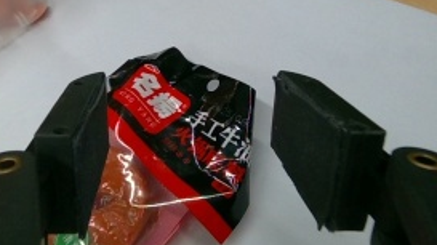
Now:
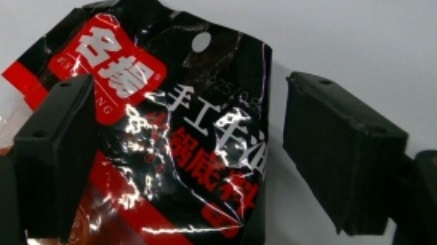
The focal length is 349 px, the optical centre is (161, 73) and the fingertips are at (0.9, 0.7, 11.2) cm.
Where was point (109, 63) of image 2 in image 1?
[153, 96]
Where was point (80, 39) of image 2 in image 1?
[134, 80]
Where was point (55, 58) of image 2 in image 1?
[117, 91]
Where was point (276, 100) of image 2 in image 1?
[258, 121]
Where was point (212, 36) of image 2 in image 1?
[220, 81]
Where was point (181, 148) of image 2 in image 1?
[199, 149]
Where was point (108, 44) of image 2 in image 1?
[152, 84]
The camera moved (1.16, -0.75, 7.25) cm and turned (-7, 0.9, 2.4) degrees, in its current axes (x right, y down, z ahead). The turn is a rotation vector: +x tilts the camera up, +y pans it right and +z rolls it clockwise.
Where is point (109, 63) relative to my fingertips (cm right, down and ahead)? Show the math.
Match in image 1: (153, 96)
Lens distortion: small
With the camera's turn undone = (153, 96) rotated by (7, -0.9, -2.4) degrees = (148, 54)
Shift in x = 148 - 109 = 39 px
Pixels from centre = 148 - 161 = -13 px
Depth = (focal length * move right - pixels from centre * move ahead) / shift = (349 * 1.16 - (-13) * 7.25) / 39 = (404.84 - (-94.25)) / 39 = 499.09 / 39 = 12.8 cm
Right of the camera = (x - centre x) * depth / focal length = (109 - 161) * 12.8 / 349 = -1.9 cm
Down from the camera = (y - centre y) * depth / focal length = (63 - 73) * 12.8 / 349 = -0.4 cm
Offset = (right, down, depth) - fingertips = (-1.9, -0.4, 12.8) - (0.9, 0.7, 11.2) = (-2.8, -1.1, 1.6) cm
If I closed now, would that point be between the fingertips? no
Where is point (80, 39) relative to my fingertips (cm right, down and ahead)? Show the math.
Match in image 1: (134, 80)
Lens distortion: small
With the camera's turn undone = (134, 80) rotated by (7, -0.9, -2.4) degrees = (128, 38)
Shift in x = 128 - 80 = 48 px
Pixels from centre = 128 - 161 = -33 px
Depth = (focal length * move right - pixels from centre * move ahead) / shift = (349 * 1.16 - (-33) * 7.25) / 48 = (404.84 - (-239.25)) / 48 = 644.09 / 48 = 13.4 cm
Right of the camera = (x - centre x) * depth / focal length = (80 - 161) * 13.4 / 349 = -3.1 cm
Down from the camera = (y - centre y) * depth / focal length = (39 - 73) * 13.4 / 349 = -1.3 cm
Offset = (right, down, depth) - fingertips = (-3.1, -1.3, 13.4) - (0.9, 0.7, 11.2) = (-4.0, -2.0, 2.2) cm
If I closed now, would that point be between the fingertips? no
